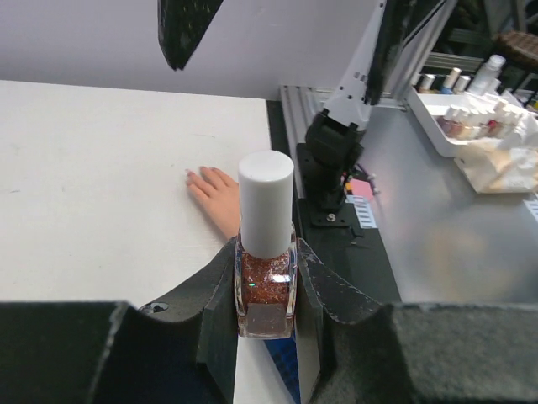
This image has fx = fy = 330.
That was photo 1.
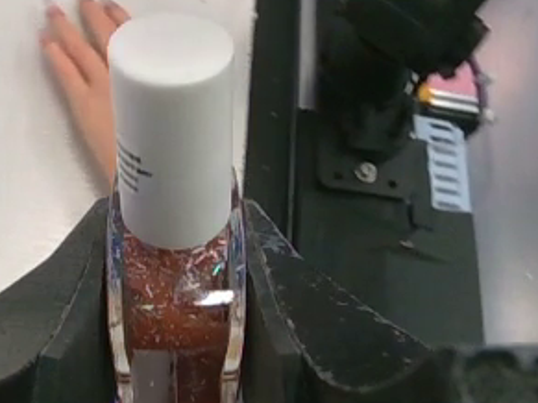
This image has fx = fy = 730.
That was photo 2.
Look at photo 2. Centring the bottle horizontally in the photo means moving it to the right.
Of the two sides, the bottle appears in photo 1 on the right.
